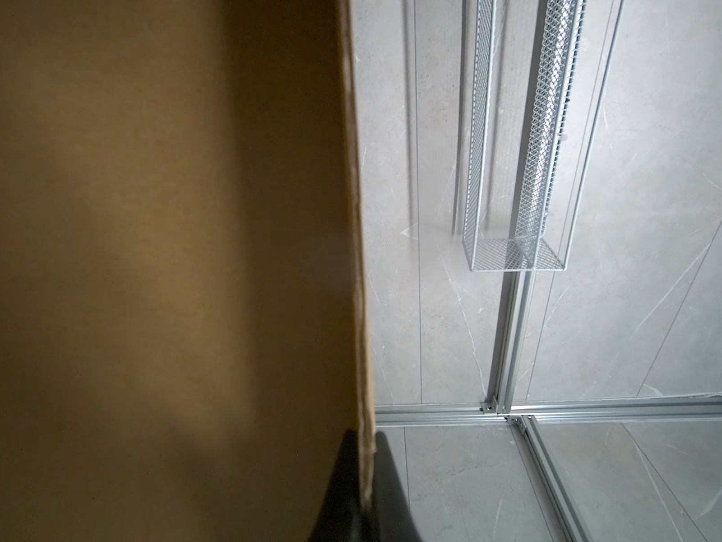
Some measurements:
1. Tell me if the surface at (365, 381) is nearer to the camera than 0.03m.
nope
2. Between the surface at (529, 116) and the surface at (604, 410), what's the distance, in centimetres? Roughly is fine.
approx 67cm
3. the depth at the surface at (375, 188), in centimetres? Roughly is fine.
Close to 51cm.
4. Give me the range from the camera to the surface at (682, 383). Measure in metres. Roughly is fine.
0.68m.
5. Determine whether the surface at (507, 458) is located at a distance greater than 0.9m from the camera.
nope
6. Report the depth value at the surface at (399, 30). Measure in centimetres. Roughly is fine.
Its depth is about 41cm.
